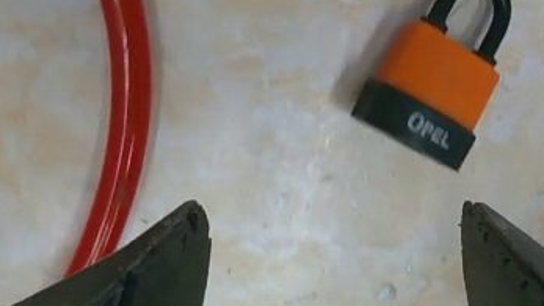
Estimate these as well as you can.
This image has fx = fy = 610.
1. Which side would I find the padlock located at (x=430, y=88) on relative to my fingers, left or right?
right
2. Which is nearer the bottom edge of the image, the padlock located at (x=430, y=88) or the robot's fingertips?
the robot's fingertips
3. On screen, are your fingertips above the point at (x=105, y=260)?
yes
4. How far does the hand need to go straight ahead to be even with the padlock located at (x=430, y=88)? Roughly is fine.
7 cm
